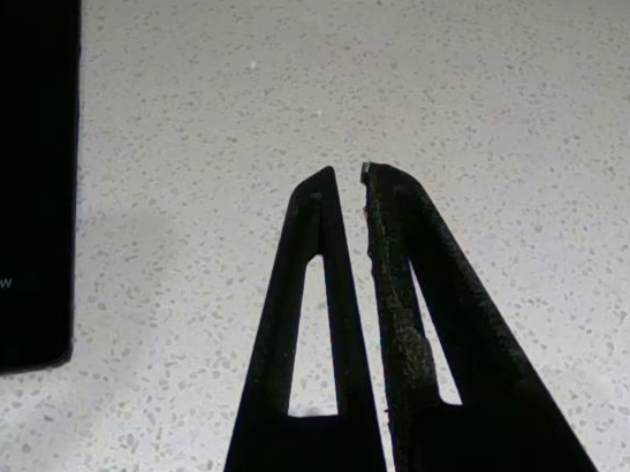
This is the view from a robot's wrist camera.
[request] what depth is the counter @ (597, 139) at
1: 385 millimeters 2: 635 millimeters 3: 234 millimeters
[reply] 1
[request] Range to the surface at (365, 150)?
1: 692 millimeters 2: 117 millimeters 3: 212 millimeters 4: 383 millimeters
[reply] 4
[request] Estimate the camera's range to the surface at (494, 252).
1: 643 millimeters 2: 189 millimeters 3: 349 millimeters 4: 102 millimeters
[reply] 3
